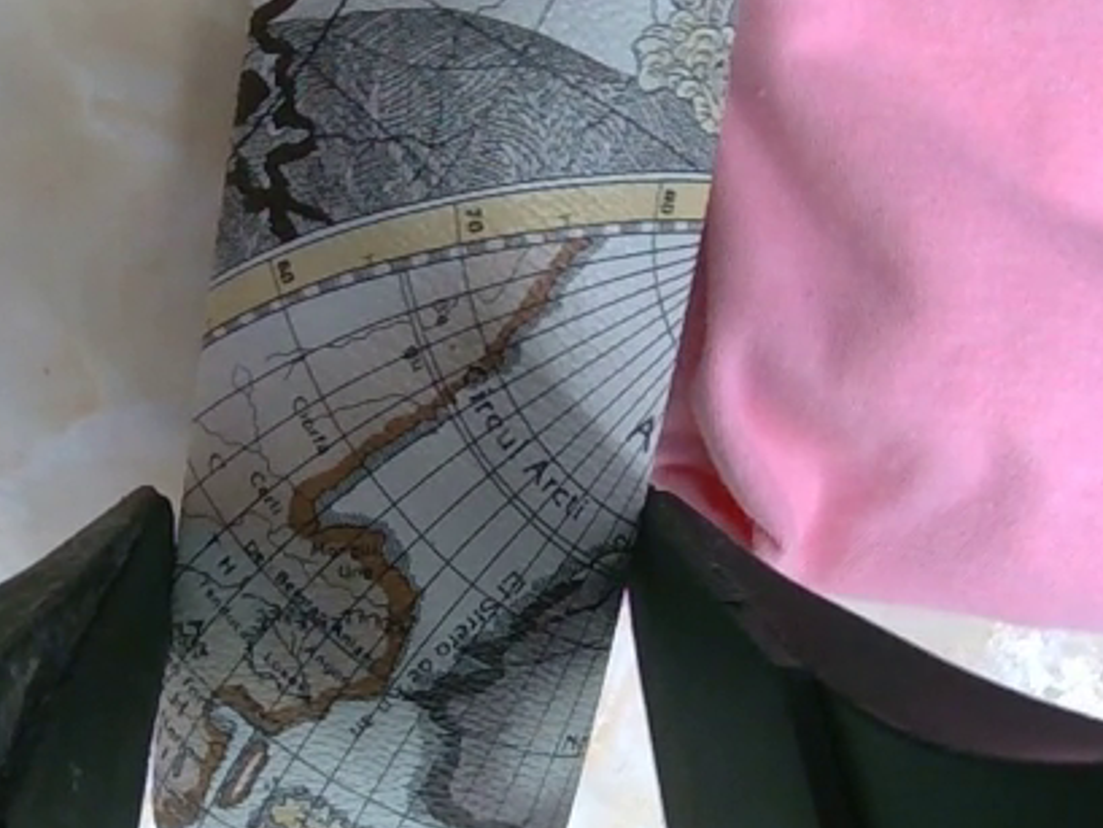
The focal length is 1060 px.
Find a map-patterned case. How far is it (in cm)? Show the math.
Location: (486, 66)
Endpoints: (206, 337), (662, 412)
Apparent size = √((662 - 206)² + (412 - 337)²) = 462 px
True size ≈ 5.8 cm
Depth = focal length · true size / apparent size = 1060 · 5.8 / 462 = 13.3 cm
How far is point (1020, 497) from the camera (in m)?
0.147
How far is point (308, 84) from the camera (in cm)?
12.7
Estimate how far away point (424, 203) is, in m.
0.124
